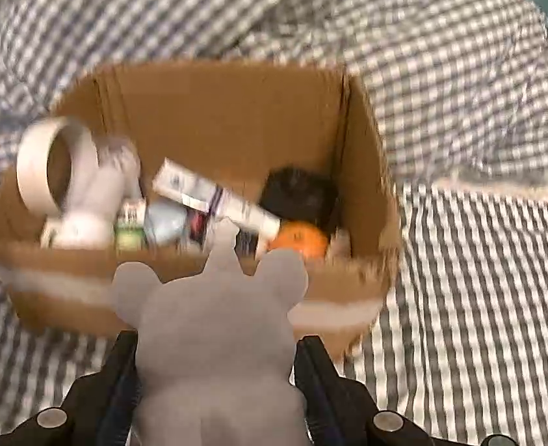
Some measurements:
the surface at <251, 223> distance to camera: 0.292m
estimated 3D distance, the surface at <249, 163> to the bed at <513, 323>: 0.312m
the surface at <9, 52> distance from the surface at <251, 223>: 0.287m
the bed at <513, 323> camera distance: 0.327m
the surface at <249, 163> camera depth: 0.404m
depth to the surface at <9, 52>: 0.296m
